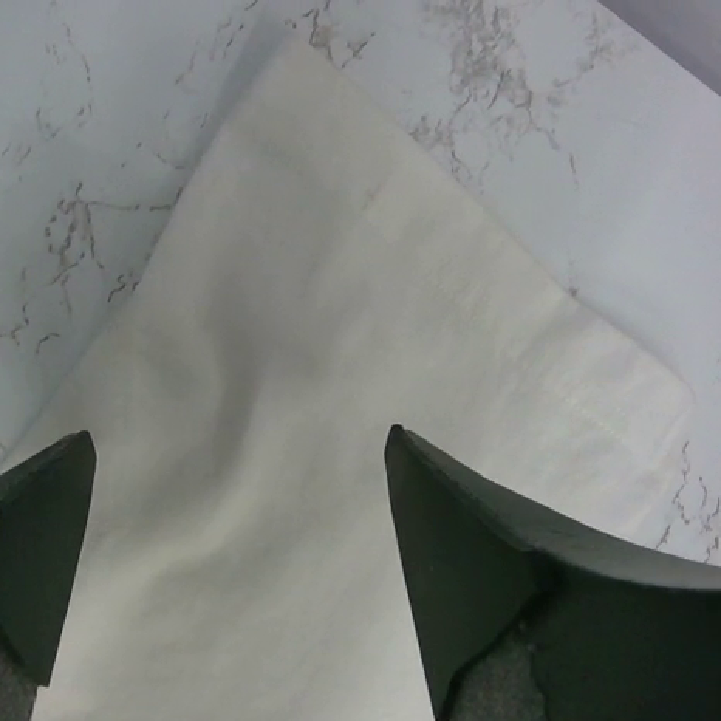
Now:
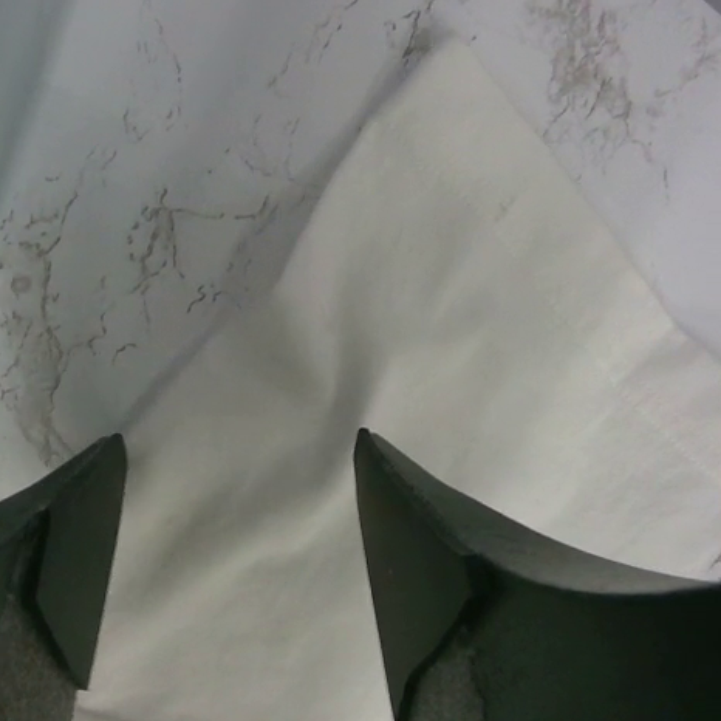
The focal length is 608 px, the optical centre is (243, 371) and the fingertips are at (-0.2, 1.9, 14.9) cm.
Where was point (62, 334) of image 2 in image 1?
out of view
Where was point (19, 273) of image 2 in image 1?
out of view
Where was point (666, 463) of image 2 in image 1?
[575, 431]
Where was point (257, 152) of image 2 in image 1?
[168, 145]
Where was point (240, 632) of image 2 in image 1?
[166, 635]
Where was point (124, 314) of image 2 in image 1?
[45, 305]
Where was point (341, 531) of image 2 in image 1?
[251, 530]
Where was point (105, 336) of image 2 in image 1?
[28, 326]
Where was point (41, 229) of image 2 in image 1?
out of view
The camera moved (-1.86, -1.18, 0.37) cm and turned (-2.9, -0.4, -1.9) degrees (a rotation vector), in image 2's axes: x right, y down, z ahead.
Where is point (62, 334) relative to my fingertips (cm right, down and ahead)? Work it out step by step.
Match in image 1: out of view, so can't triangulate
Estimated depth ≈ 14.3 cm
Right of the camera = (x − centre x) × depth / focal length = (62 − 243) × 14.3 / 608 = -4.3 cm
Down from the camera = (y − centre y) × depth / focal length = (334 − 371) × 14.3 / 608 = -0.9 cm
From the fingertips = (right, down, depth) − fingertips = (-4.3, -0.9, 14.3) − (-0.2, 1.9, 14.9) = (-4.1, -2.8, -0.6) cm
Between the fingers? no
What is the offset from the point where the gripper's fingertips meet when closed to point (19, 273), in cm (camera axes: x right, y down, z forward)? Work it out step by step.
Match in image 1: out of view, so can't triangulate
Estimated depth ≈ 13.7 cm
Right of the camera = (x − centre x) × depth / focal length = (19 − 243) × 13.7 / 608 = -5.0 cm
Down from the camera = (y − centre y) × depth / focal length = (273 − 371) × 13.7 / 608 = -2.2 cm
From the fingertips = (right, down, depth) − fingertips = (-5.0, -2.2, 13.7) − (-0.2, 1.9, 14.9) = (-4.8, -4.1, -1.2) cm
Between the fingers? no
